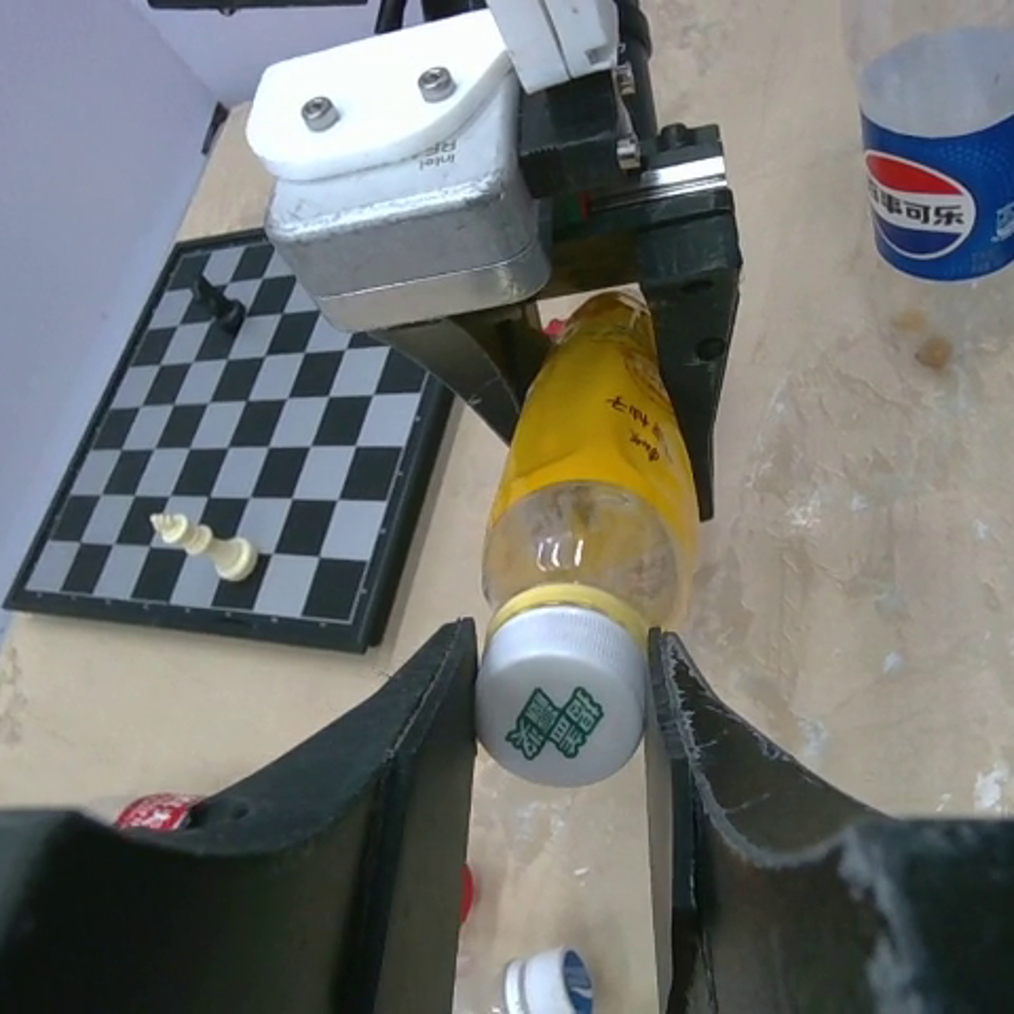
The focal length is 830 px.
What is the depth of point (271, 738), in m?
0.45
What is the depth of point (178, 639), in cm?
50.9
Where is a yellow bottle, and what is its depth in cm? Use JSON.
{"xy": [594, 522], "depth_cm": 16.7}
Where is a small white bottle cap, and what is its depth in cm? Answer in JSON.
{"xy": [546, 983], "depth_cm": 30.3}
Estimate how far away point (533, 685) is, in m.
0.13
